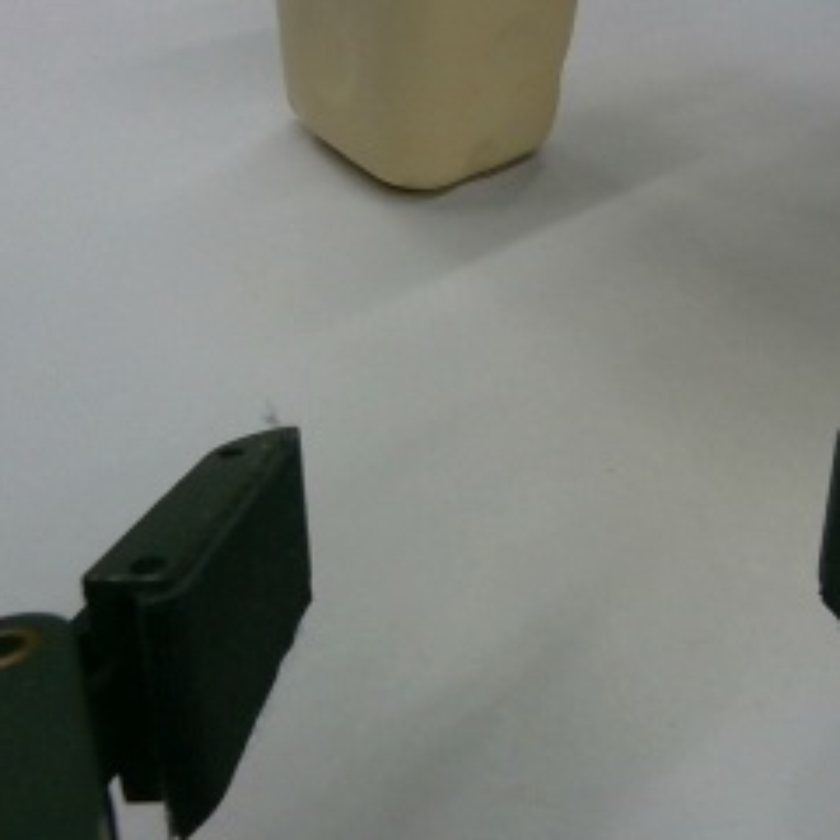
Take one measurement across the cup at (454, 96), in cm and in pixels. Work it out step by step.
Real size ≈ 9.7 cm
Edge pixels: (288, 96), (558, 96)
Apparent size = 558 - 288 = 270 px
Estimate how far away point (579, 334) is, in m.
0.238
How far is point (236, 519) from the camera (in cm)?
7.7
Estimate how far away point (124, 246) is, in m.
0.239
